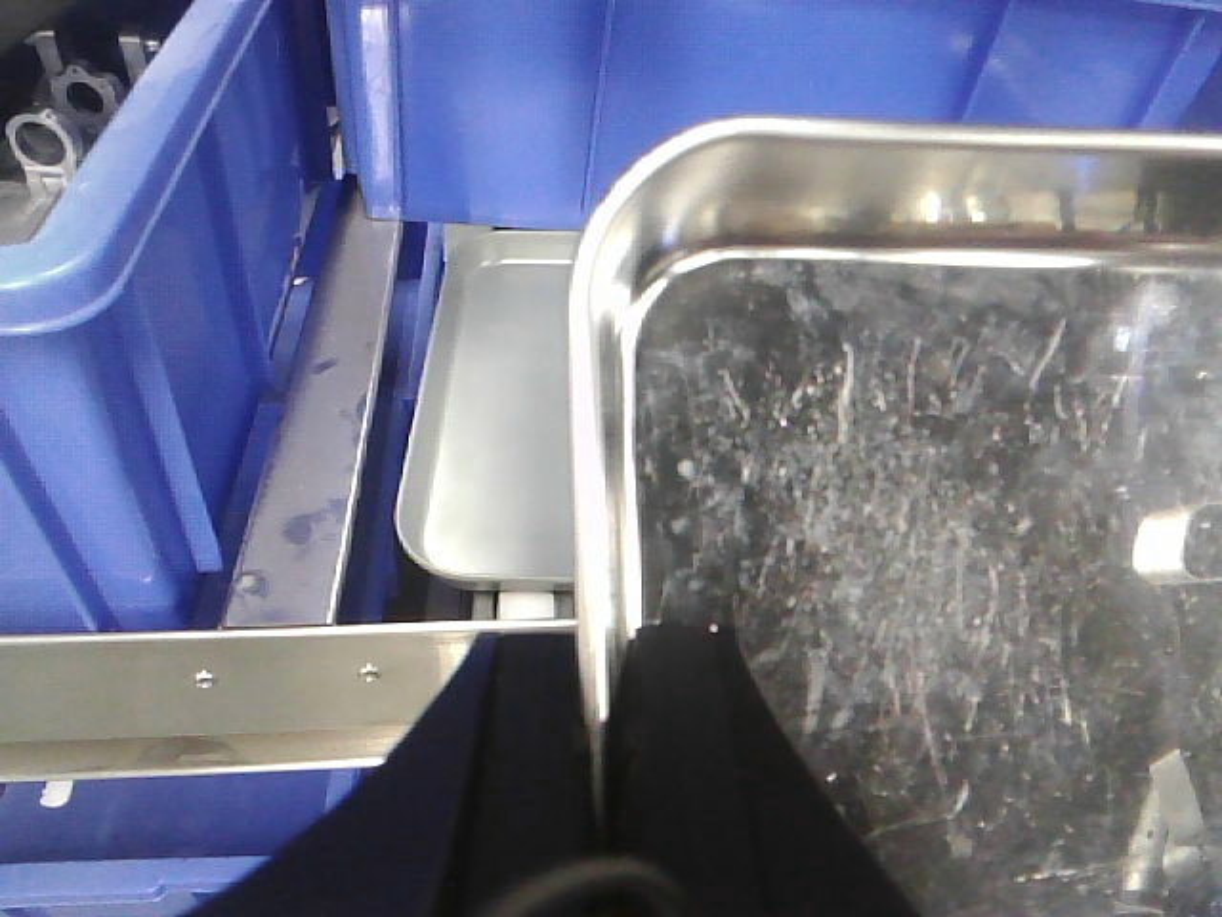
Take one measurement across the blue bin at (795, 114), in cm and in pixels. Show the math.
True span ≈ 42.0 cm
Endpoints: (342, 114), (1180, 114)
Apparent span = 1180 - 342 = 838 px
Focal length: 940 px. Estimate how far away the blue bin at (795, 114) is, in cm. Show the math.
Distance from the camera = focal length · true span / apparent span = 940 · 42.0 / 838 = 47.1 cm
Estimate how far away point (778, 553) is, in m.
0.14
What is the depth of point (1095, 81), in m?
0.47
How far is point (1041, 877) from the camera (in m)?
0.15
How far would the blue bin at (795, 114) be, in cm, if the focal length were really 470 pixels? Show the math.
Distance from the camera = focal length · true span / apparent span = 470 · 42.0 / 838 = 23.6 cm
